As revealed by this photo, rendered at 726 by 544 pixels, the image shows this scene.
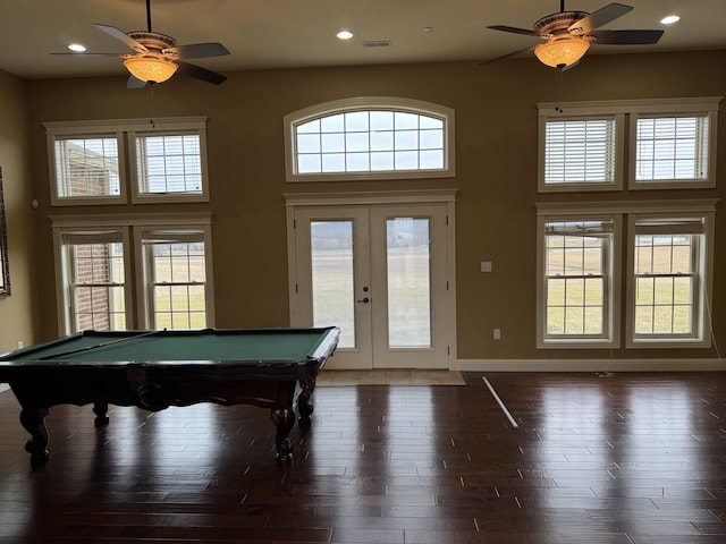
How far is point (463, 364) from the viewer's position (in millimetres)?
5637

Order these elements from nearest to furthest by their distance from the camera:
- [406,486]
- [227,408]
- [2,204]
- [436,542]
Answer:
[436,542]
[406,486]
[227,408]
[2,204]

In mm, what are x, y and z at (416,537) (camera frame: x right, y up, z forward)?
(287, -1416, 2455)

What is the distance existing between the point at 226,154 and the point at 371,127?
1.80 meters

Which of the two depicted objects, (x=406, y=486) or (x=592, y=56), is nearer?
(x=406, y=486)

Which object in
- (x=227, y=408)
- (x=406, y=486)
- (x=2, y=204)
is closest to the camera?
(x=406, y=486)

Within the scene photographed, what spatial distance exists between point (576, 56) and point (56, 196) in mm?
5898

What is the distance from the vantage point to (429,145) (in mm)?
5598

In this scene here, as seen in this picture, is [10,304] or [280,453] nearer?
[280,453]

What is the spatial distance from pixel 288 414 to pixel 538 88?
15.1 ft

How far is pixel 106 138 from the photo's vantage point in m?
5.74

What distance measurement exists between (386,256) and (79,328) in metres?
4.00

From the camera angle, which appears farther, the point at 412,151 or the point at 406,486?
the point at 412,151

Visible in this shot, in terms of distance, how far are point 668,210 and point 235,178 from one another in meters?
5.12

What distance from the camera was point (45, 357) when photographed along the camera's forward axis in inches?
130

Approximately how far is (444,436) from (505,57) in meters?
3.06

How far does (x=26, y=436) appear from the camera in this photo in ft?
12.7

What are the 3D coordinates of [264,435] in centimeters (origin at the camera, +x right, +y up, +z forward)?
(-81, -135, 379)

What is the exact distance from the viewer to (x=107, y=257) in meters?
5.83

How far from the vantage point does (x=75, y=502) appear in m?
2.85

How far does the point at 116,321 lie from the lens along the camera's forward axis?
19.3ft

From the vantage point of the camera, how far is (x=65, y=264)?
5.80 m

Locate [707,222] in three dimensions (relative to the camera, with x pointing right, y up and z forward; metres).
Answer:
(3.99, 0.57, 5.34)
